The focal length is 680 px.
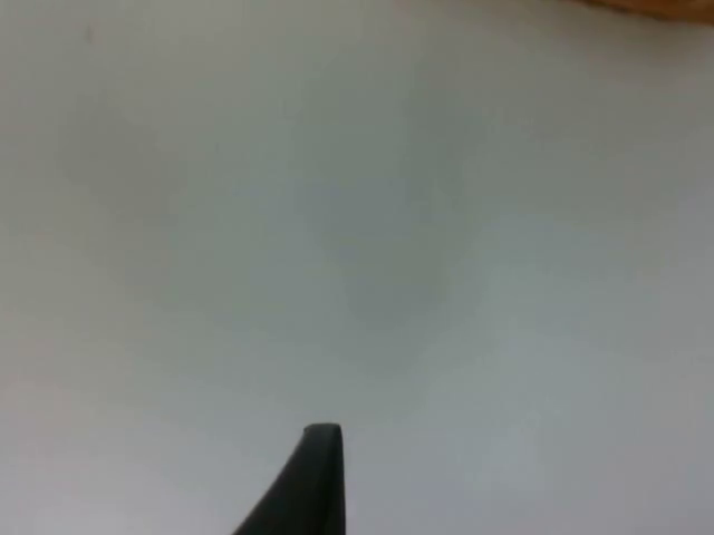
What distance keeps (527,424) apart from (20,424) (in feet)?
0.633

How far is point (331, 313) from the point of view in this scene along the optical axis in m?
0.266

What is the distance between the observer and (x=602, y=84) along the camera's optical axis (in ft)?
0.902

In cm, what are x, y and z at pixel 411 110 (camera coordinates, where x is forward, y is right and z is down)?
(26.9, 1.9, -6.6)

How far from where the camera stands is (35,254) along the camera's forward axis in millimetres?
257

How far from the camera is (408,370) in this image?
269 mm

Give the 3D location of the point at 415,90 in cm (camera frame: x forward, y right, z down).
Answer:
(26.9, 2.1, -7.4)

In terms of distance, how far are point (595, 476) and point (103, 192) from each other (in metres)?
0.221

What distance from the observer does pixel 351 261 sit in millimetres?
267

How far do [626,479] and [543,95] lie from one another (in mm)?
157

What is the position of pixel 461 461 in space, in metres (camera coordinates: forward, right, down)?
(0.270, 0.039, 0.072)

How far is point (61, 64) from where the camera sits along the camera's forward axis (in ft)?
0.846

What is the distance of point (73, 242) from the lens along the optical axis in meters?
0.258

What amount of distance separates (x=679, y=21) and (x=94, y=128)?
0.764ft

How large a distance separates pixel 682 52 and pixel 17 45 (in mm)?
258

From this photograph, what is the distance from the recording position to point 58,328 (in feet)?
0.845

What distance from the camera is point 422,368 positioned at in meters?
0.269

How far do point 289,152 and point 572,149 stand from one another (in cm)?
11.2
